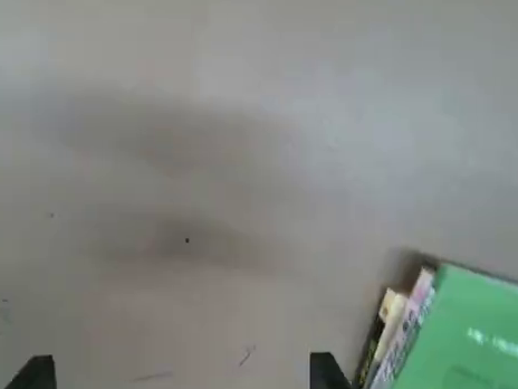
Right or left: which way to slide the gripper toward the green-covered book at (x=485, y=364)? I'm going with right.
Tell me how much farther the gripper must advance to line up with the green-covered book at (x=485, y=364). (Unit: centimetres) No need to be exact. Estimated 10 cm.
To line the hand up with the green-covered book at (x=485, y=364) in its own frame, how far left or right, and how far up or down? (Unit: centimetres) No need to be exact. Shift 17 cm to the right and 5 cm down.
